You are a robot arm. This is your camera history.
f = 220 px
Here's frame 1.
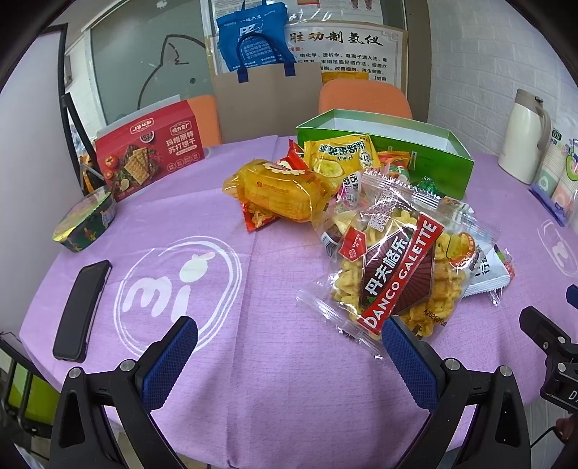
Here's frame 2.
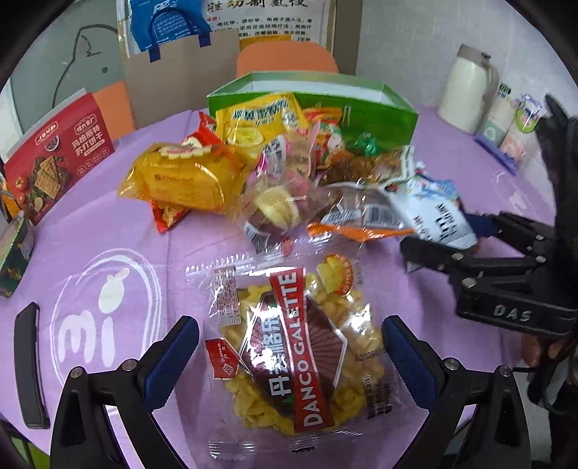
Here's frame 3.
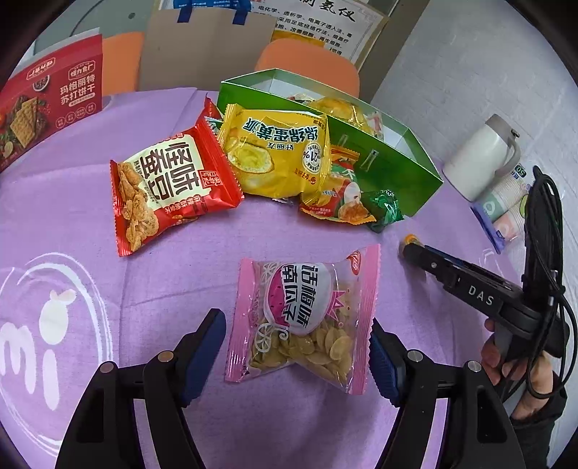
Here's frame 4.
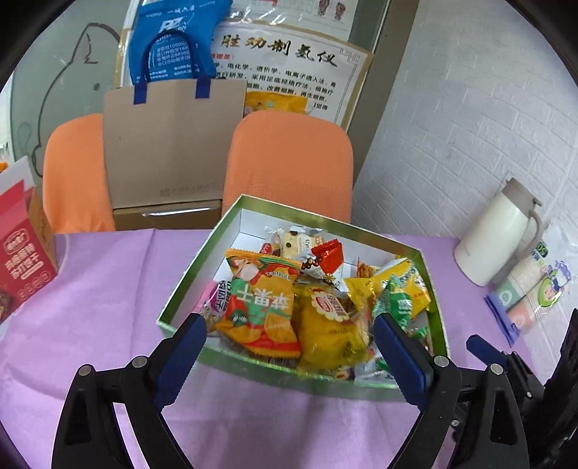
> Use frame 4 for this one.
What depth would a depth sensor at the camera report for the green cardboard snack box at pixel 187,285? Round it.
about 19 centimeters
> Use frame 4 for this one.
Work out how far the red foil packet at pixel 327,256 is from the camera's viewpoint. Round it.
about 23 centimeters
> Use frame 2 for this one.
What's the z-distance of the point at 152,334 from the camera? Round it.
about 12 centimeters
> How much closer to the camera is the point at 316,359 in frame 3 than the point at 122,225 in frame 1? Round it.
20 centimeters
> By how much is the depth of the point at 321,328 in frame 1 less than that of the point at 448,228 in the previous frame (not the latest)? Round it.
14 centimeters
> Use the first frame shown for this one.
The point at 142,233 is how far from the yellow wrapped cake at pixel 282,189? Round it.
about 22 centimeters
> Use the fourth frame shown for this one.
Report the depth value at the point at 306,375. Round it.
about 14 centimeters
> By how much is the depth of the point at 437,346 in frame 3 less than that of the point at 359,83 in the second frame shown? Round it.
17 centimeters
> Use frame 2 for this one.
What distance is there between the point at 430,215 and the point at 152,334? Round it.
about 22 centimeters
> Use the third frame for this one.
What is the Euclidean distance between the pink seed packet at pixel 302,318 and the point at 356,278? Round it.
about 3 centimeters
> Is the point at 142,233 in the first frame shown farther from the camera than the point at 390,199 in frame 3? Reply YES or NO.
YES
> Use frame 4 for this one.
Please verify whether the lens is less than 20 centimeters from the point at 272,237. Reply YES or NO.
NO
